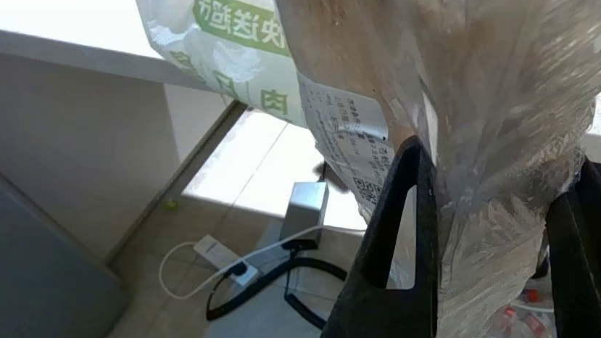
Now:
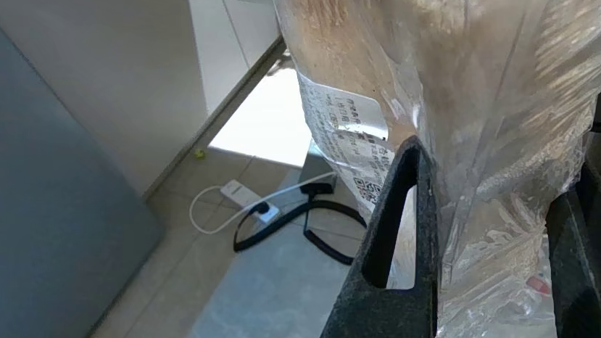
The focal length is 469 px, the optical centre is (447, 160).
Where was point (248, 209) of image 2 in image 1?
[223, 272]
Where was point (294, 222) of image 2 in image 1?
[275, 283]
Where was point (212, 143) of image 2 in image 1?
[186, 190]
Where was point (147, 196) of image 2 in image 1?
[112, 255]
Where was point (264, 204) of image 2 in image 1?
[242, 264]
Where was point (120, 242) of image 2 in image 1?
[76, 319]
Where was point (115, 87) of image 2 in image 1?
[67, 146]
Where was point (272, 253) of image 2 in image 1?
[249, 322]
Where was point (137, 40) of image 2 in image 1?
[93, 91]
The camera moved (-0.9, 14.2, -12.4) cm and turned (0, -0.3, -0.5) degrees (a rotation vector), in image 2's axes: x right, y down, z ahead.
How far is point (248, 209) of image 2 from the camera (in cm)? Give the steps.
Same point in image 1: (223, 272)
Lens distortion: small
Without the rotation = (223, 272) rotated by (0, 0.3, 0.5) degrees = (225, 270)
Disparity in y = 270 - 209 = 61 px
Pixels from centre = 270 - 160 = 110 px
Depth = (focal length × move down - pixels from centre × move ahead) / disparity = (469 × 14.2 - 110 × (-12.4)) / 61 = (6659.8 - (-1364)) / 61 = 8023.8 / 61 = 131.5 cm
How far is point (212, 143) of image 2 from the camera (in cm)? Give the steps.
Same point in image 1: (186, 190)
Lens distortion: small
Without the rotation = (186, 190) rotated by (0, 0.3, 0.5) degrees = (189, 188)
Disparity in y = 188 - 143 = 45 px
Pixels from centre = 188 - 160 = 28 px
Depth = (focal length × move down - pixels from centre × move ahead) / disparity = (469 × 14.2 - 28 × (-12.4)) / 45 = (6659.8 - (-347.2)) / 45 = 7007 / 45 = 155.7 cm
